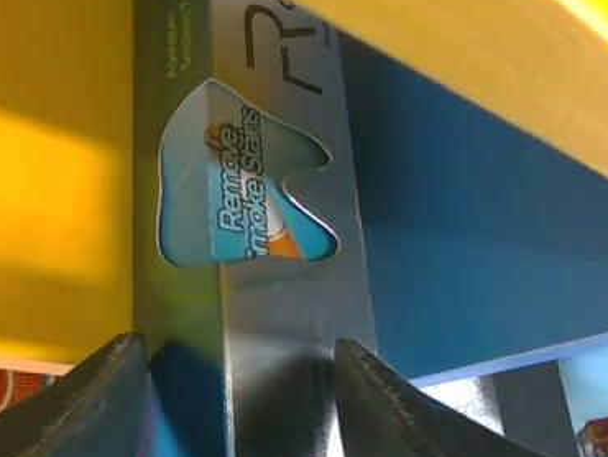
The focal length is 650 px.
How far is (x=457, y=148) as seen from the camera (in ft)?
0.631

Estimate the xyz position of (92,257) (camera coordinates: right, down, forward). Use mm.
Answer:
(-54, 7, 160)

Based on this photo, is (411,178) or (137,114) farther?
(411,178)

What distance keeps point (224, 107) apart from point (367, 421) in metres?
0.082

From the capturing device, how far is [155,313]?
14.9cm

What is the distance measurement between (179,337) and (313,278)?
0.034 meters

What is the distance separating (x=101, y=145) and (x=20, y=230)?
3.4cm

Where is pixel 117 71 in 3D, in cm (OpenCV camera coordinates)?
(-5.4, -4.5, 18.5)

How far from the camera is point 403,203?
20.0 centimetres

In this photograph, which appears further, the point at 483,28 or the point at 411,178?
the point at 411,178

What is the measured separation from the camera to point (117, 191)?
0.171 meters

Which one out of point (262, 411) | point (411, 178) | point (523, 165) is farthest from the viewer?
point (411, 178)

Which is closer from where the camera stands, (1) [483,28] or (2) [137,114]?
(1) [483,28]

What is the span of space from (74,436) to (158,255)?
0.234 feet

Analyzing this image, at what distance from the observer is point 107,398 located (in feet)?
0.348

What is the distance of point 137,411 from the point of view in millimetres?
132

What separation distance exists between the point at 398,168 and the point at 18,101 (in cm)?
11.2

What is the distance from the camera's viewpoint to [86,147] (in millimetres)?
170

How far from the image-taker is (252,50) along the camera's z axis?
166mm

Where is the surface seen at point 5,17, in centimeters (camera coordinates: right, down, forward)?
(-8.0, -5.7, 16.9)

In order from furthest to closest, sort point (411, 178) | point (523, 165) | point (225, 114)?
1. point (411, 178)
2. point (523, 165)
3. point (225, 114)

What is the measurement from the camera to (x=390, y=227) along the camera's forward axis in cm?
20.1

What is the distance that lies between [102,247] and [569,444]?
1.221ft
